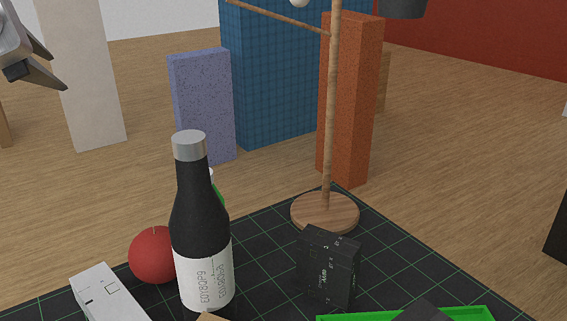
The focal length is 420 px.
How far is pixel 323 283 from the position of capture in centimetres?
48.4

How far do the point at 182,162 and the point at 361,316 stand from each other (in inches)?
10.54

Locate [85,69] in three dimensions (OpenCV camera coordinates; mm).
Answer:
(-984, -450, 2063)

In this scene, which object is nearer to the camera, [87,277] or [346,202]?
[87,277]

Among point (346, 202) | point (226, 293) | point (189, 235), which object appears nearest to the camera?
point (189, 235)

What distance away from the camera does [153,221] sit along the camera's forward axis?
5.609 ft

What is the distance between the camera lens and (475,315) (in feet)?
1.566

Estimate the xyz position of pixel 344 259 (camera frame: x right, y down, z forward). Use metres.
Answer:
(0.066, 0.107, 0.450)

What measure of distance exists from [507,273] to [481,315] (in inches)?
44.96

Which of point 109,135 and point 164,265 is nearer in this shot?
point 164,265

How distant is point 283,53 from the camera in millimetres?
2092

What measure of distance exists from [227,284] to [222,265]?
0.097 ft

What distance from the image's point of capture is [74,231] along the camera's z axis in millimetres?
1654

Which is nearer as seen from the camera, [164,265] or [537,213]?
[164,265]

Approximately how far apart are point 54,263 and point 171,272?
1233mm

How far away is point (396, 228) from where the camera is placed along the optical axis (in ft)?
2.033

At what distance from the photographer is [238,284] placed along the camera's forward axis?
523 millimetres

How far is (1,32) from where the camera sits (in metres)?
0.427

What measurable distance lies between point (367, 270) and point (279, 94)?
172.0 centimetres

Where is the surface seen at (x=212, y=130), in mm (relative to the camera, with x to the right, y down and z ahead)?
(-340, -147, 2004)

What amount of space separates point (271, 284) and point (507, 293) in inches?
46.08

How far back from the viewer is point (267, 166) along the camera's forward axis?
2090 mm

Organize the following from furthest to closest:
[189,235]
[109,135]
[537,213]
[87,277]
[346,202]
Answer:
1. [109,135]
2. [537,213]
3. [346,202]
4. [87,277]
5. [189,235]
